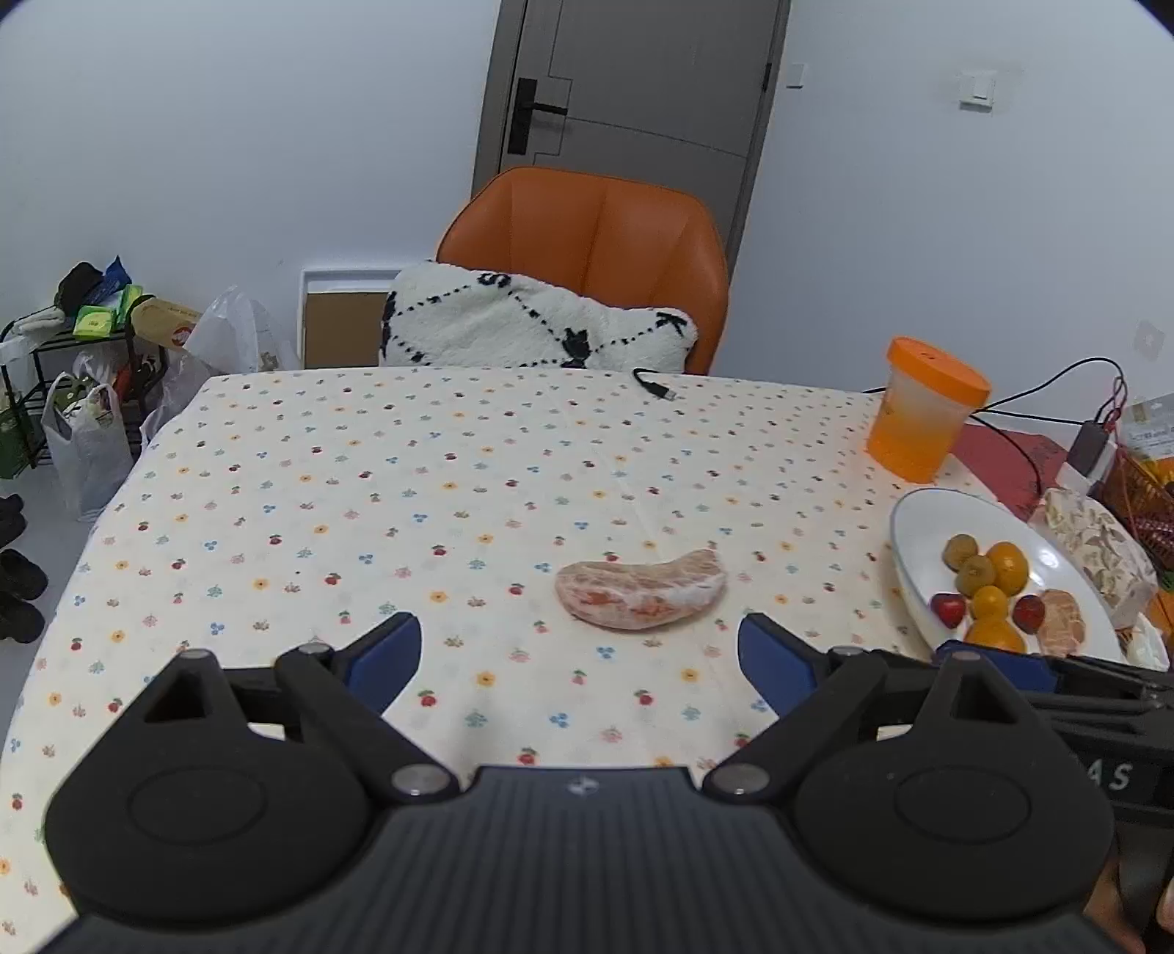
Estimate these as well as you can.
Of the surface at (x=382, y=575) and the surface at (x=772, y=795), the surface at (x=382, y=575) is lower.
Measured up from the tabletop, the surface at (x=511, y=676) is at 0.0 inches.
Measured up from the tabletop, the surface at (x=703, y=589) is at 0.7 inches.
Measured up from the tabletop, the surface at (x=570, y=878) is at 5.3 inches.
